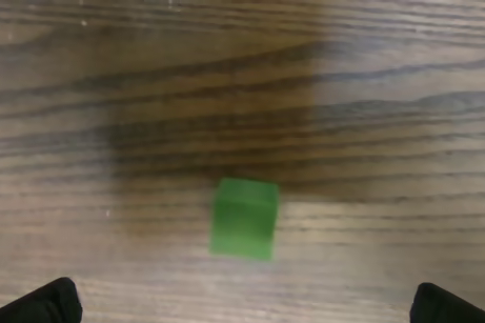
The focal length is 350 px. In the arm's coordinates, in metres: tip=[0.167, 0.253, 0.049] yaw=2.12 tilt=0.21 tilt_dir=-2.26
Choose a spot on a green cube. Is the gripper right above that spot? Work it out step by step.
Green cube: at (245, 219)
Spot straight below the gripper: (253, 235)
Offset right in the picture ≈ -0.003 m
Offset up in the picture ≈ 0.007 m
Picture right, in the arm's axes = (cos(yaw), sin(yaw)) = (cos(2.12), sin(2.12)) = (-0.522, 0.853)
Picture up, in the arm's axes = (-sin(yaw), cos(yaw)) = (-0.853, -0.522)
Move = offset right × picture right + offset up × picture up = -0.003 × (-0.522, 0.853) + 0.007 × (-0.853, -0.522) = (-0.004, -0.006) m
Target = tip + move = (0.167, 0.253) + (-0.004, -0.006) = (0.163, 0.247) m
Length of the move = √((-0.004)² + (-0.006)²) = 0.007 m
Lined up (within 0.02 m)? 0.007 < 0.02, so yes
